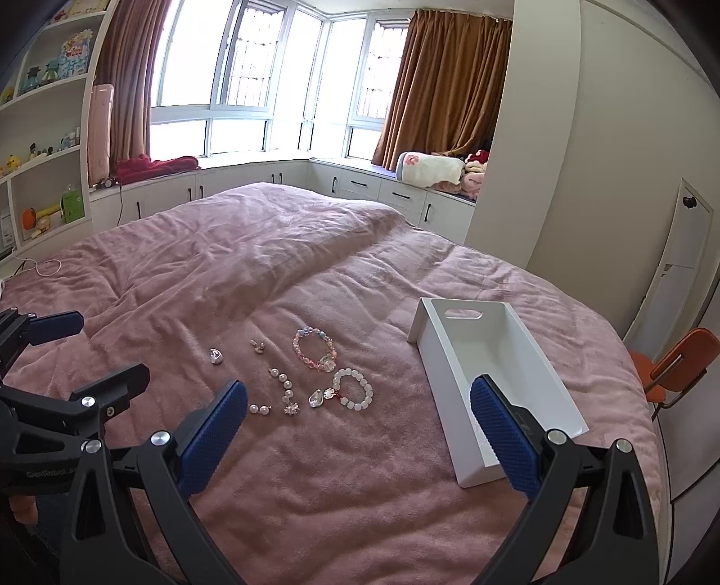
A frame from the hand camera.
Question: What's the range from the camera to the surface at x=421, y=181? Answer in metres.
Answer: About 1.684 m

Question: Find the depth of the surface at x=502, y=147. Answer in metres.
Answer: About 1.102 m

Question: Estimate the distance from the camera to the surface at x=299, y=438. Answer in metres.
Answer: About 0.309 m

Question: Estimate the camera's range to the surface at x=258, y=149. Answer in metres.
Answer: About 2.323 m

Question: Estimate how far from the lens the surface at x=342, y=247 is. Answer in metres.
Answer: About 0.700 m

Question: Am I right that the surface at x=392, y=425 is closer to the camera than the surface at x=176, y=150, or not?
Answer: Yes

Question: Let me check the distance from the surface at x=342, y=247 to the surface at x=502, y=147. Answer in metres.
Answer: About 1.068 m

